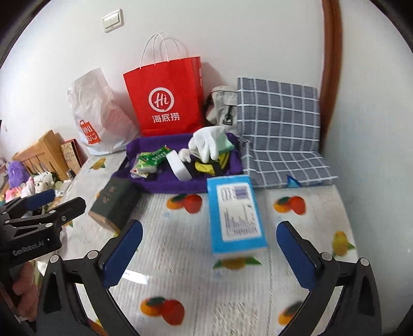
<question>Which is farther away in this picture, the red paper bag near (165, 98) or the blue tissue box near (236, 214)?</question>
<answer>red paper bag</answer>
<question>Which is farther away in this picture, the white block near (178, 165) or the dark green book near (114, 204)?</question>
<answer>white block</answer>
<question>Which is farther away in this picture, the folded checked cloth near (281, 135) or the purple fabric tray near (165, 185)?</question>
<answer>folded checked cloth</answer>
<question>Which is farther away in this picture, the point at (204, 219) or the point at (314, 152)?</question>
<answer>point at (314, 152)</answer>
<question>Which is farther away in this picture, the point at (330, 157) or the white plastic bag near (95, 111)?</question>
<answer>point at (330, 157)</answer>
